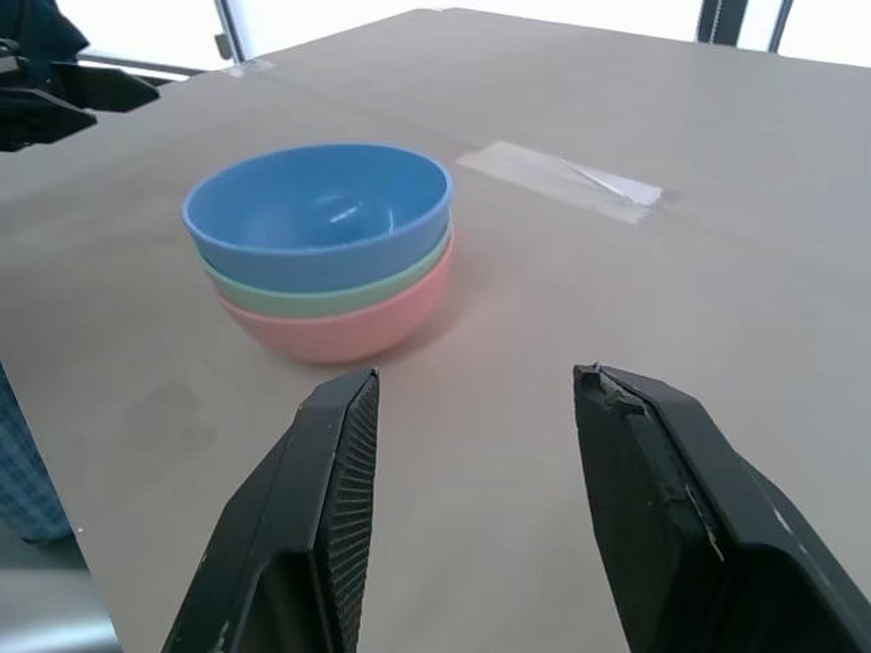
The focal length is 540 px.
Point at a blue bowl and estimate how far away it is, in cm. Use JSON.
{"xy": [316, 218], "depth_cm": 32.8}
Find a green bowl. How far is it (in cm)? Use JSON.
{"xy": [267, 302], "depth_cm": 24.5}
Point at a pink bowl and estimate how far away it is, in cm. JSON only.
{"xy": [364, 332], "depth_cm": 26.0}
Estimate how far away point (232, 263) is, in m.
0.24
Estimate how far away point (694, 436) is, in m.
0.07
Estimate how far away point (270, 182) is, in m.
0.31
